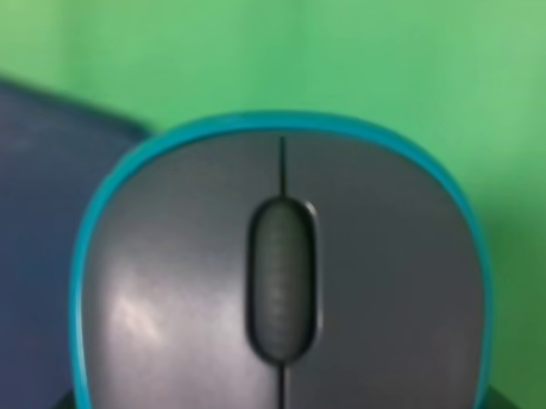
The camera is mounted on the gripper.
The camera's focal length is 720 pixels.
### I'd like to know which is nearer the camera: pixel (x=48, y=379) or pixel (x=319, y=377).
pixel (x=319, y=377)

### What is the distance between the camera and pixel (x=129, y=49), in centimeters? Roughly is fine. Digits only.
23

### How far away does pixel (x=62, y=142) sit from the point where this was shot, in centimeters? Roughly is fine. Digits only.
23

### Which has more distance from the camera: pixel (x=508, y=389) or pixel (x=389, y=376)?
pixel (x=508, y=389)

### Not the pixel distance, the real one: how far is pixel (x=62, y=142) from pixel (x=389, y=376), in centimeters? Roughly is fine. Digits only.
16

